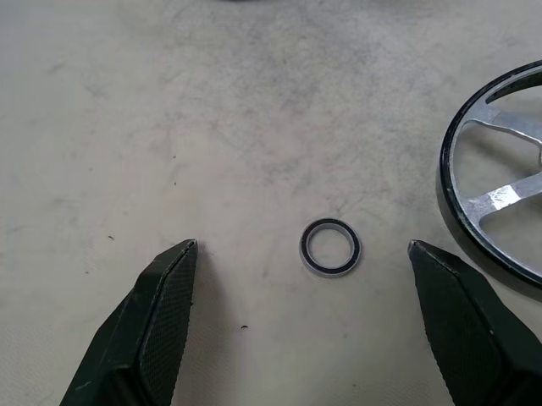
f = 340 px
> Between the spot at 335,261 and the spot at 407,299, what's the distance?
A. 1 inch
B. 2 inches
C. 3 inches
A. 1 inch
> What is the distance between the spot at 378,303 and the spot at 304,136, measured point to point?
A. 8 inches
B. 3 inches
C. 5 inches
B. 3 inches
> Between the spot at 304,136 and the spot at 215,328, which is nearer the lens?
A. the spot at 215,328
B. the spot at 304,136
A. the spot at 215,328
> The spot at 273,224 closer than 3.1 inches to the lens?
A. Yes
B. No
B. No
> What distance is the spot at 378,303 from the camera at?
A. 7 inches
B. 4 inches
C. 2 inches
B. 4 inches
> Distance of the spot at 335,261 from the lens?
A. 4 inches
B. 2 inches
A. 4 inches
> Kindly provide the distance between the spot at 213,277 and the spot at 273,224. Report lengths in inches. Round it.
1 inch.
